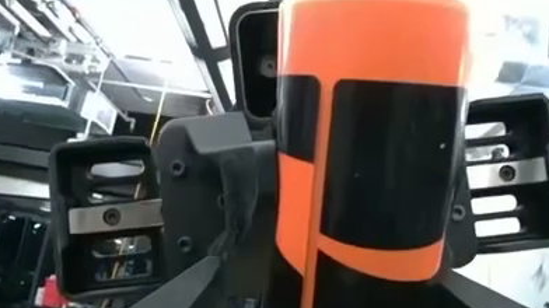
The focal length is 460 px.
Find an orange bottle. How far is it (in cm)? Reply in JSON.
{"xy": [373, 105], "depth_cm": 7.3}
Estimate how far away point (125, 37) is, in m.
3.461
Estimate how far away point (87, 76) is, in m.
3.936
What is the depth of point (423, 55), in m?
0.072
